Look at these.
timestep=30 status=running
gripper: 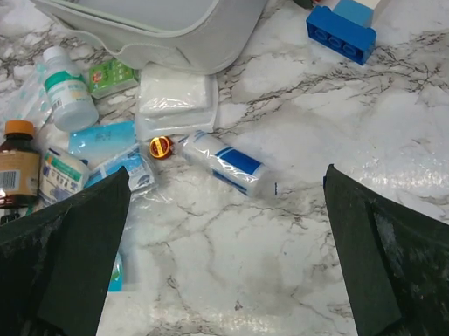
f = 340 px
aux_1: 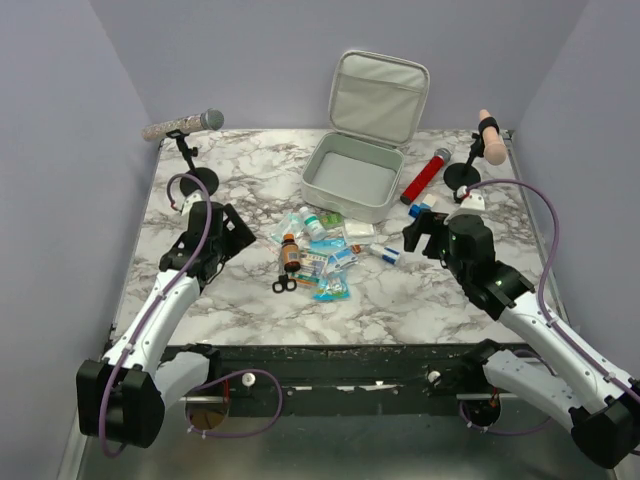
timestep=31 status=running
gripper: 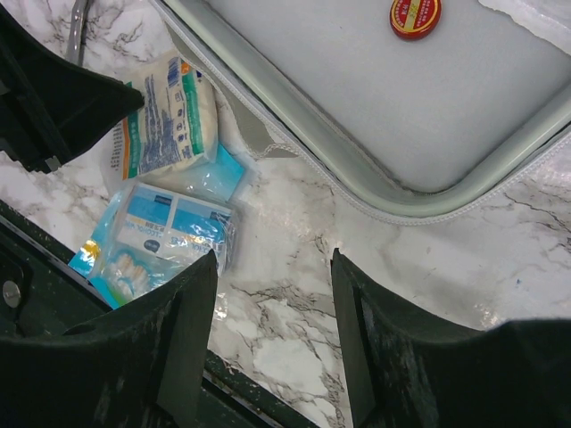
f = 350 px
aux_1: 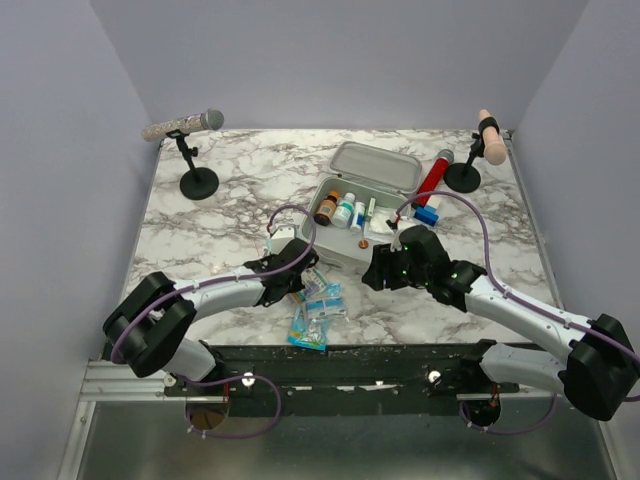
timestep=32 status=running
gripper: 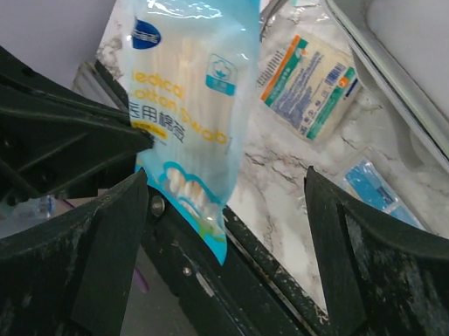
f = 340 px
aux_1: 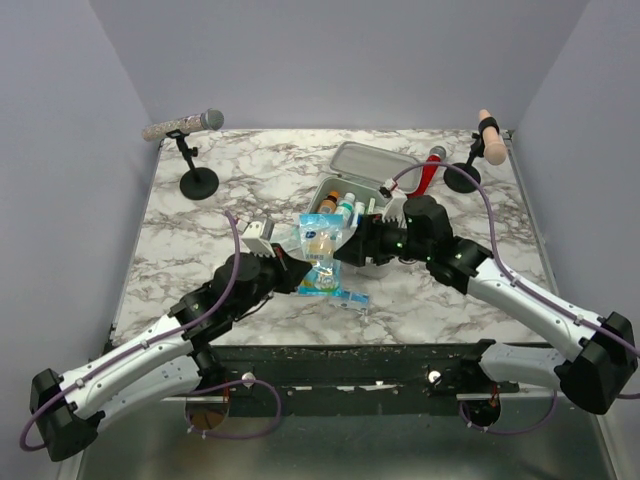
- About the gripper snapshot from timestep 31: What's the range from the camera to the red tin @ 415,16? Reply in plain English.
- Maybe 18.2cm.
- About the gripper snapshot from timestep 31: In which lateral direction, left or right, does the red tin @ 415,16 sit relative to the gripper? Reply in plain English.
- right
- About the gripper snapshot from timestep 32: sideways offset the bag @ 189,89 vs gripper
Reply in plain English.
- Around 1.7cm to the left.
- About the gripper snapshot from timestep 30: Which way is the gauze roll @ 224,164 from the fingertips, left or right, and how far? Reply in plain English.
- Best guess: 0.7cm to the left.
